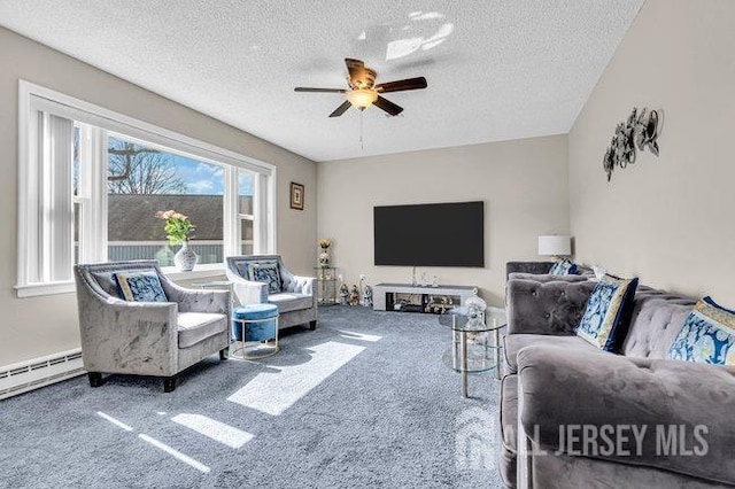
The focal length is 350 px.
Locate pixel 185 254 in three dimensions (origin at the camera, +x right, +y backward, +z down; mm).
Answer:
(-2006, -3879, 108)

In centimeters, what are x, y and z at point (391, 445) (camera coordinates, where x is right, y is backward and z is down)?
(12, -179, 103)

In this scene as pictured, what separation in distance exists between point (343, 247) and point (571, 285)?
4208 millimetres

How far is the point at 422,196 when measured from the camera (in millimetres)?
5609

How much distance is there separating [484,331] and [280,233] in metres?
3.73

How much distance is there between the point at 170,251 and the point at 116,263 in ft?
3.80

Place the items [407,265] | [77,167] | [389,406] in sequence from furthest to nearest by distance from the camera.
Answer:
[407,265], [77,167], [389,406]

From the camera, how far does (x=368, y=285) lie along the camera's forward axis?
5926mm

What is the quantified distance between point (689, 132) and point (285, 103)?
3306mm

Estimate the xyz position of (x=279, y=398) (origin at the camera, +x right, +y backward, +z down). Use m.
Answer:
(-0.59, -2.35, 1.03)

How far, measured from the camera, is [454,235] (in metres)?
5.34

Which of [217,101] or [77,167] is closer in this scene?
[77,167]

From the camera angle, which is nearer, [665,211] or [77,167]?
[665,211]

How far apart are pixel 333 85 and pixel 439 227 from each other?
111 inches

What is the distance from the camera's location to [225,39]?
2574 millimetres

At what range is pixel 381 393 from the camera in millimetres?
2428

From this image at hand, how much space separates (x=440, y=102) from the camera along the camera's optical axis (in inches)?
147

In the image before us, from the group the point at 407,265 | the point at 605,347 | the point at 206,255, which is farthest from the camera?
the point at 407,265

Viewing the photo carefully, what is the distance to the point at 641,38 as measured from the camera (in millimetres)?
2260

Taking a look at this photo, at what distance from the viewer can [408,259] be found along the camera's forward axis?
563 cm

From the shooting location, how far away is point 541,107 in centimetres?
388

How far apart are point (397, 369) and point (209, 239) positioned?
2.98 metres

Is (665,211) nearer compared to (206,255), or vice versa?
(665,211)
